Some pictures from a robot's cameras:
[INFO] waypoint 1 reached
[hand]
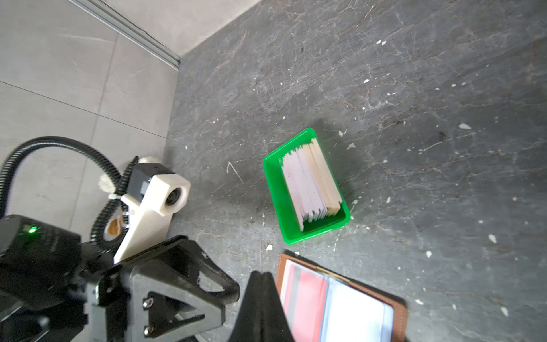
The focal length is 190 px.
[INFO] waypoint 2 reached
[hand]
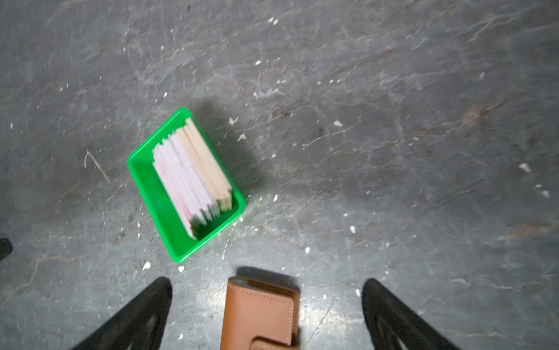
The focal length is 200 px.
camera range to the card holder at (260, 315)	19.7 cm
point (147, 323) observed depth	7.6 cm
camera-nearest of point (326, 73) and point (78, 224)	point (326, 73)
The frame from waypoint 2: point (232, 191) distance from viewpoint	18.7 cm
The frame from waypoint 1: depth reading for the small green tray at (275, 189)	29.4 cm
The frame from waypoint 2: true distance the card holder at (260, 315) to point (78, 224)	29.8 cm
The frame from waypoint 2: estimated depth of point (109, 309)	26.2 cm
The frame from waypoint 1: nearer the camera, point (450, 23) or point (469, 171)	point (469, 171)
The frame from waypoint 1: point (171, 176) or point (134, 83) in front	point (171, 176)
